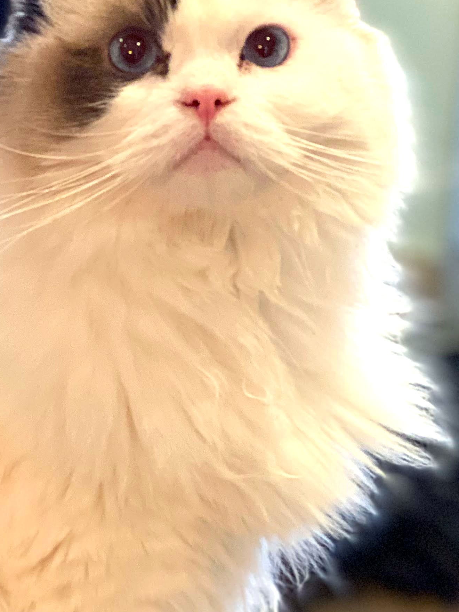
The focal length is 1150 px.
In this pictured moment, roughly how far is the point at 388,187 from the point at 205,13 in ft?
0.51

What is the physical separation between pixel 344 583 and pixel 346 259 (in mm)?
1562

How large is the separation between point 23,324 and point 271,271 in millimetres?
154

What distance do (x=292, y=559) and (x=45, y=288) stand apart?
302 millimetres

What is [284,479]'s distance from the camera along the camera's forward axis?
73cm

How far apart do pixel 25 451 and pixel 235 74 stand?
261 millimetres

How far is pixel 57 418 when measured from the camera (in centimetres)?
70

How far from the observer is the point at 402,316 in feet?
3.04

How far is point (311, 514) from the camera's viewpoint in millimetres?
751

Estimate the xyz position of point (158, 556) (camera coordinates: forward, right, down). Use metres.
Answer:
(0.73, -0.05, 0.16)

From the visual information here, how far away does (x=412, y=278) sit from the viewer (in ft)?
9.44

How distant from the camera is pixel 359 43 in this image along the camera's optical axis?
76 cm

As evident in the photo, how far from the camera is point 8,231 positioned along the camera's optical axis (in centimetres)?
69

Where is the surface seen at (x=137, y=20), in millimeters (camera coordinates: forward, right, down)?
(716, -56, -171)

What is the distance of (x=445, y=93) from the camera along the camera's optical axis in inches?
117

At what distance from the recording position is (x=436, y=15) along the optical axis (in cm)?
292

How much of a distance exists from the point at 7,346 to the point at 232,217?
157 mm

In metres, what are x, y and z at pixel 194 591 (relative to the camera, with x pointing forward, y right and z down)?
(0.75, -0.02, 0.19)
